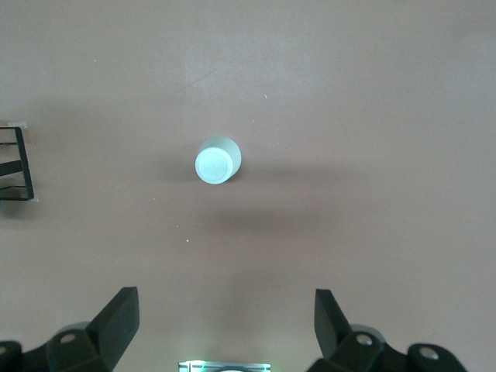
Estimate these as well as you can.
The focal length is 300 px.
Q1. What's the forward offset of the light blue cup from the fingertips along the tool axis (cm)? Format: JSON
A1. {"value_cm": 28.8}

Q2. Must the end effector translate rightward to align with the light blue cup? Format: JSON
A2. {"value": false}

Q3. Please report the up or down distance, in the wrist camera image, between the gripper's pointing line and the light blue cup. (in cm) Format: JSON Positive means up.
A3. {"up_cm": 6.2}

